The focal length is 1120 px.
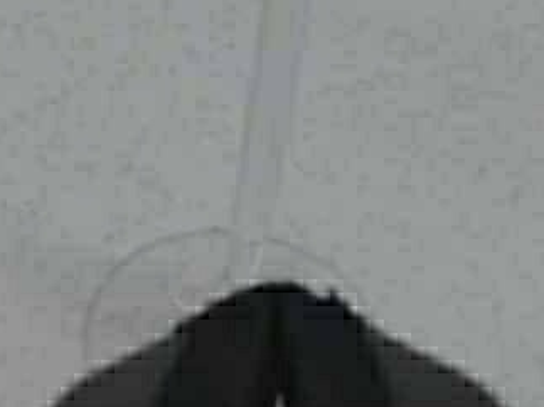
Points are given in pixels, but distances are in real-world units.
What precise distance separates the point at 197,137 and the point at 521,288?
0.328 ft

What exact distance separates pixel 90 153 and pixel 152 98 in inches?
1.31

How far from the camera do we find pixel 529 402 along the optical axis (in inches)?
9.76

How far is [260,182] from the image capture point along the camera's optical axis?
235mm

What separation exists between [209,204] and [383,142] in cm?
6.1

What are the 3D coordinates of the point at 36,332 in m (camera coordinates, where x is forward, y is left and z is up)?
(0.249, 0.053, -0.029)

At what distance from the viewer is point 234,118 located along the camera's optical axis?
327mm

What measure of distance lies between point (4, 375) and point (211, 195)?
0.080 m

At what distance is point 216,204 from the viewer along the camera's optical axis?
0.293 m

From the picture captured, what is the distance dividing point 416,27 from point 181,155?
11.3cm

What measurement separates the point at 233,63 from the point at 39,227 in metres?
0.099

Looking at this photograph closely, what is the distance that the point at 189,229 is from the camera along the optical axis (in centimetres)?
28.4

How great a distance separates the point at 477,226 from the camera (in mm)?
298

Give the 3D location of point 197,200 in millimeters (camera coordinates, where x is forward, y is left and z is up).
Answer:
(293, 20, 1)

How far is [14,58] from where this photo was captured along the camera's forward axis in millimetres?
337

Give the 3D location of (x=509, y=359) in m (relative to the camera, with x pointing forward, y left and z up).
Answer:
(0.258, -0.056, -0.037)

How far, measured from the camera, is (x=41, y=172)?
0.295 metres

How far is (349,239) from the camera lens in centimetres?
28.7
